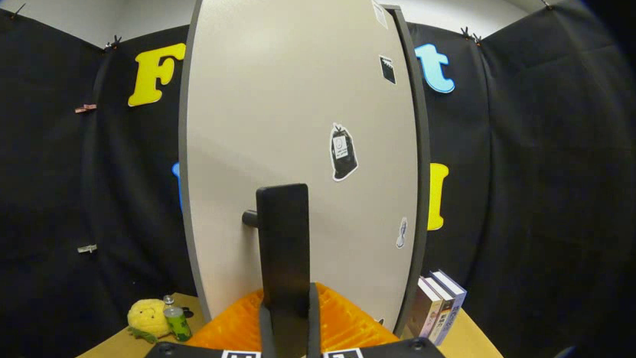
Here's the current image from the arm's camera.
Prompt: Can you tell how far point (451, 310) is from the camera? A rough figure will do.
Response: 18 in.

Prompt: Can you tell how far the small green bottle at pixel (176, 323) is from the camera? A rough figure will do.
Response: 19 in.

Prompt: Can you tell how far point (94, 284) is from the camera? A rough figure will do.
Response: 24 in.

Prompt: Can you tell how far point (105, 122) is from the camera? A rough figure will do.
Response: 28 in.

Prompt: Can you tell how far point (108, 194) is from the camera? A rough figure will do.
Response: 28 in.

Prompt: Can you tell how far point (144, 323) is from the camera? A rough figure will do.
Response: 18 in.

